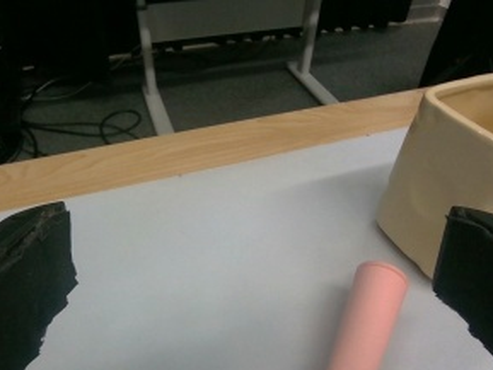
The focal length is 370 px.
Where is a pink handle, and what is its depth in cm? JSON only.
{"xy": [379, 280], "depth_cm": 20.9}
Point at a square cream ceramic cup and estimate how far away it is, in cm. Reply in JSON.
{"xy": [488, 157], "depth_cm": 18.5}
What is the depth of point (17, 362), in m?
0.067
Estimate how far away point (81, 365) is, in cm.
20.9
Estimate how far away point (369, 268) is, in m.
0.217
